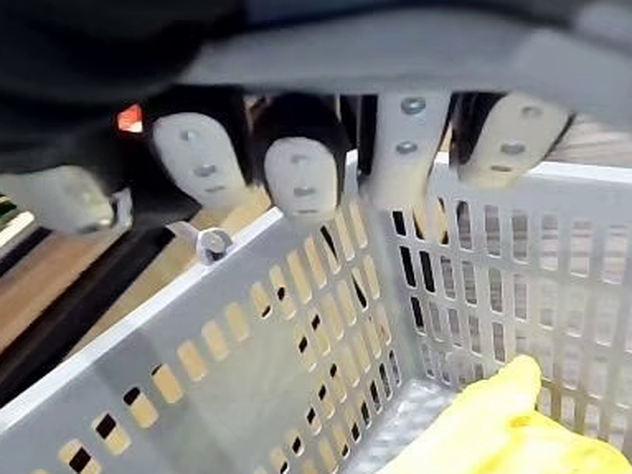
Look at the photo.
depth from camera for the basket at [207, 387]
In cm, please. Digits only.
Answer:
22.4
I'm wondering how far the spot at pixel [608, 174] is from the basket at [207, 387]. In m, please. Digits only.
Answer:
0.193
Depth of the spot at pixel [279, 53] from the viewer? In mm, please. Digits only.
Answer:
67
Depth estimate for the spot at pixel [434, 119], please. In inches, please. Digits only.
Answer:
3.2
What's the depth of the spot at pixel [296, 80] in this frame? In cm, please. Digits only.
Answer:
7.0
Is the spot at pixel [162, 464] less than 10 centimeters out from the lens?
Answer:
No.
